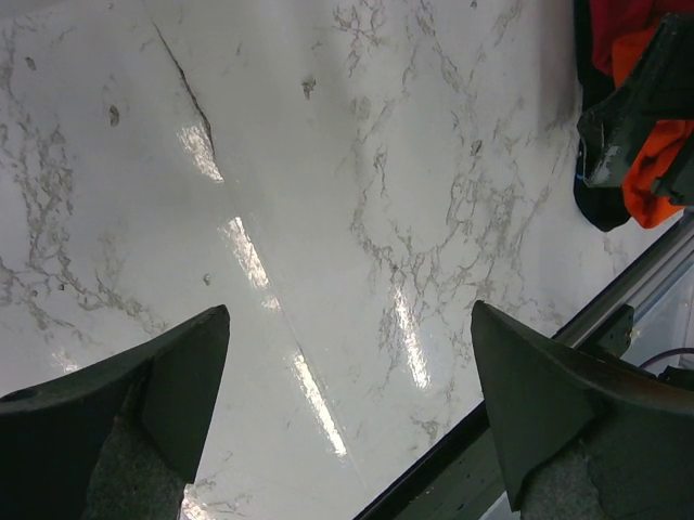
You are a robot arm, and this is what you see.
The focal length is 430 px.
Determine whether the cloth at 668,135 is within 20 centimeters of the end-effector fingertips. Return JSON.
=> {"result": false}
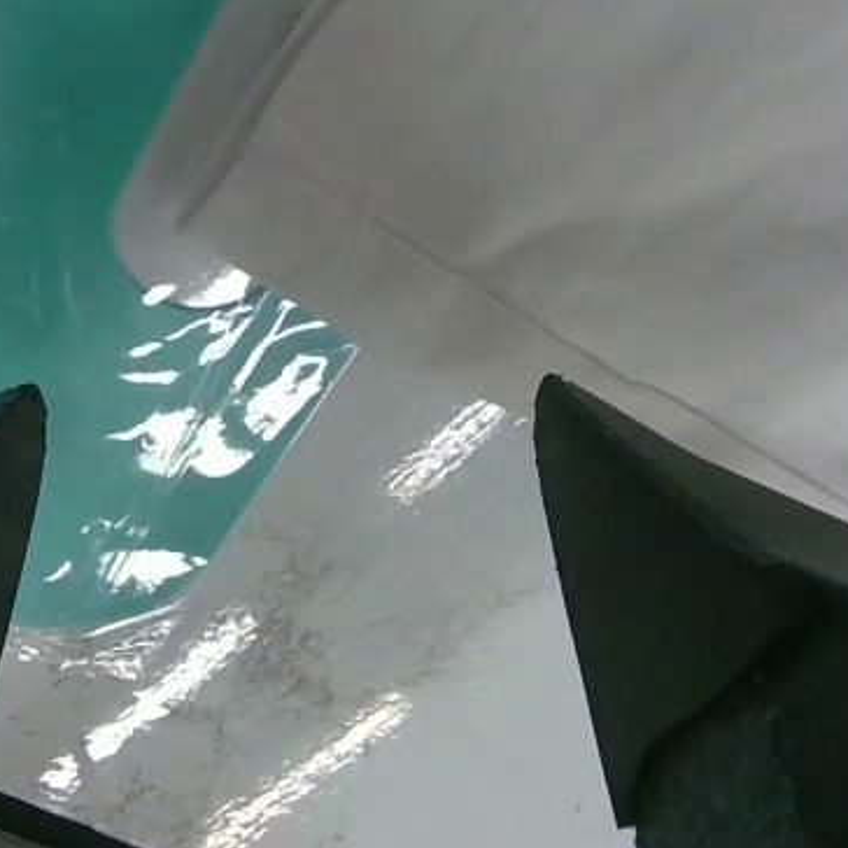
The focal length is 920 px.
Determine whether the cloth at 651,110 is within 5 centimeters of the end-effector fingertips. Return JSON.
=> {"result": false}
